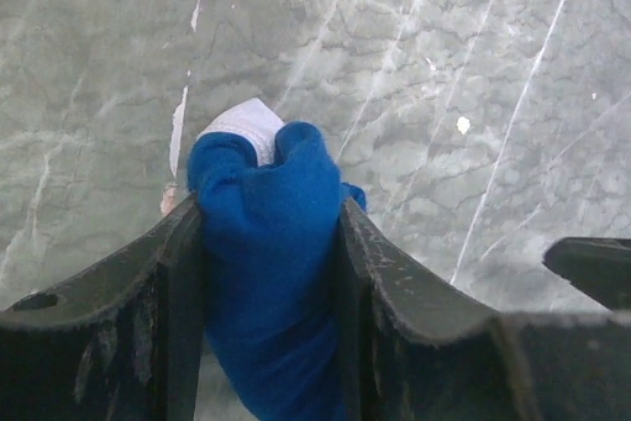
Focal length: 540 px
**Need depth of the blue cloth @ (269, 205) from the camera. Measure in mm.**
About 131 millimetres.

